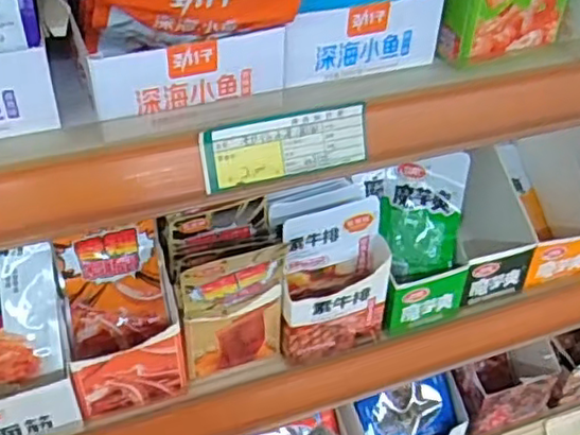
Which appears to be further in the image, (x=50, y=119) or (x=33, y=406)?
(x=33, y=406)

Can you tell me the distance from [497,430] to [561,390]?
0.088 m

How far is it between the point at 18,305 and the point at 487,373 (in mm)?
582

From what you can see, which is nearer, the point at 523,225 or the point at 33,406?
the point at 33,406

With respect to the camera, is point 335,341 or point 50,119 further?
point 335,341

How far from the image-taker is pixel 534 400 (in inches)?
32.26

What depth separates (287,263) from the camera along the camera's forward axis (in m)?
0.545

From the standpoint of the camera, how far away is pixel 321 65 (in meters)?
0.430

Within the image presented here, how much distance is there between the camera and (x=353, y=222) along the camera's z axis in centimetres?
54.7

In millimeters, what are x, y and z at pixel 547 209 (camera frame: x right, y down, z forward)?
(261, -8, 710)

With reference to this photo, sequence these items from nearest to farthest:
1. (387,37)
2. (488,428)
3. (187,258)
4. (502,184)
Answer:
(387,37) → (187,258) → (502,184) → (488,428)

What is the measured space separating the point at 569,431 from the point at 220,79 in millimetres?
691

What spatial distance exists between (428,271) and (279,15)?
30.6cm

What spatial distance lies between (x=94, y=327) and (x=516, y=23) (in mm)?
381

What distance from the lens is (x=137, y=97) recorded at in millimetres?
375

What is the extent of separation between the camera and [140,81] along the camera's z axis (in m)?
0.371

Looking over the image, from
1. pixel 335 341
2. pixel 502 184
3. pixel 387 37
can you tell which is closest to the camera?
pixel 387 37

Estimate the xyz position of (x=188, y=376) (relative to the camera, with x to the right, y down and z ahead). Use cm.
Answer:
(-8.1, 12.6, 55.2)

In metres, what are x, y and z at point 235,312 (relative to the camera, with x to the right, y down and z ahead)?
(-0.041, 0.072, 0.529)

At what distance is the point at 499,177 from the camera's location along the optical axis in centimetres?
64.8

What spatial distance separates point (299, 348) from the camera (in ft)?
1.876

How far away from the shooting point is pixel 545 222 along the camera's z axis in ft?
2.316

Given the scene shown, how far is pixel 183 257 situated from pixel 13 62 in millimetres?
185
